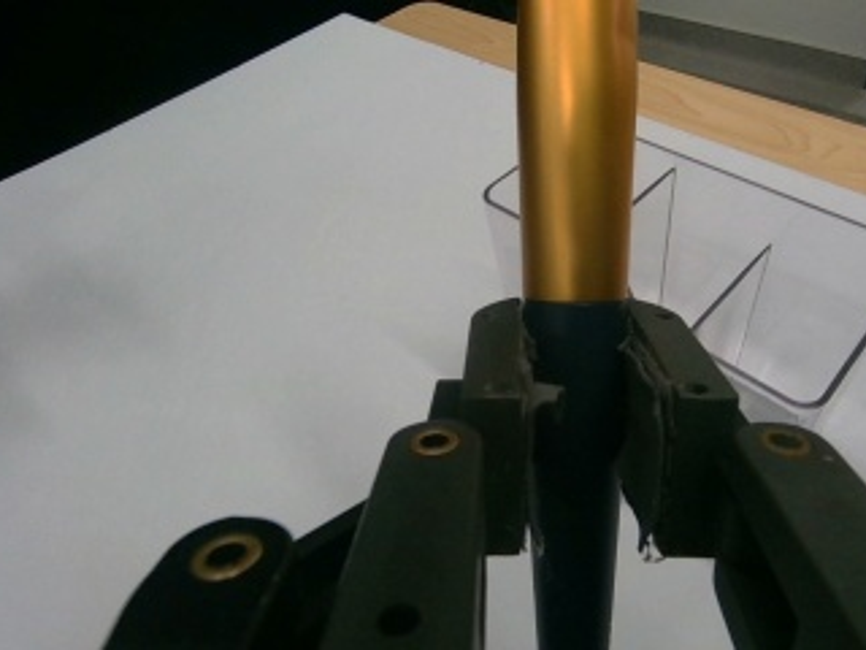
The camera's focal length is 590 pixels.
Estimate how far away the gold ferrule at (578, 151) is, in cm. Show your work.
Real size ~ 1.6 cm
Edges: (520, 151), (631, 151)
Size in pixels = 631 - 520 = 111 px
Distance from the camera = focal length * real size / size in pixels = 590 * 1.6 / 111 = 8.5 cm
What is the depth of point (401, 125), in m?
0.437
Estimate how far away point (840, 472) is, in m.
0.065
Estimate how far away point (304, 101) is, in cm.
47.6
